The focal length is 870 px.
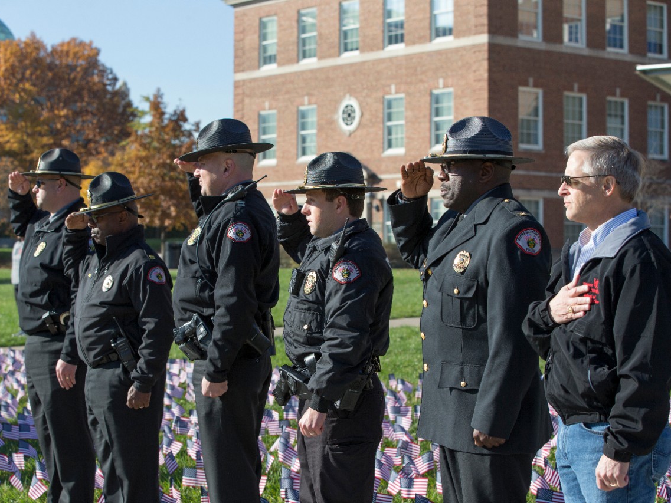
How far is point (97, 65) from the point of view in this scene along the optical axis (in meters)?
57.5

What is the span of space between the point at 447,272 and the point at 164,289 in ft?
6.24

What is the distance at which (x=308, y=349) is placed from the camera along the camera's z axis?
4.22m

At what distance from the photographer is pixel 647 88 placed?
33.6 m

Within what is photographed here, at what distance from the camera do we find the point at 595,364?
3154mm

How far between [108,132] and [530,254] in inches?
2173

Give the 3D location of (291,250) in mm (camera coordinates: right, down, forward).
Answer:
(-271, -4, 5407)

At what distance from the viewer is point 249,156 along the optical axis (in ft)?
15.5

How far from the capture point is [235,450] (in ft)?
14.3

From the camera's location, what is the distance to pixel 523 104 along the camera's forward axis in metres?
31.1

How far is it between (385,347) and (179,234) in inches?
2301

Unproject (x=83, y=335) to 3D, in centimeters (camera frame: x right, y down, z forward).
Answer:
(-144, 48, 496)

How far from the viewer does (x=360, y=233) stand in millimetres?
4225

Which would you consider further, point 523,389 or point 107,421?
point 107,421

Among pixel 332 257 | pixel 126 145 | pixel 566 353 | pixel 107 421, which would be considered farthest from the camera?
pixel 126 145

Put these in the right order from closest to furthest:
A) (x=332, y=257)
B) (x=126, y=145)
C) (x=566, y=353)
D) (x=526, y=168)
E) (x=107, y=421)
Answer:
1. (x=566, y=353)
2. (x=332, y=257)
3. (x=107, y=421)
4. (x=526, y=168)
5. (x=126, y=145)

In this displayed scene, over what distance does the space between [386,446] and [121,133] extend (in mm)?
52775

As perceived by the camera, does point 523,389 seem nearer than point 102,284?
Yes

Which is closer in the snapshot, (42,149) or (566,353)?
(566,353)

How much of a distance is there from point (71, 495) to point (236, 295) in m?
2.04

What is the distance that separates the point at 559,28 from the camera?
31.4 m

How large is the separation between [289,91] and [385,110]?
4.52m

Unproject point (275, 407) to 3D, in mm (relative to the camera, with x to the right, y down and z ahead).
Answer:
(-575, 1502, 8406)
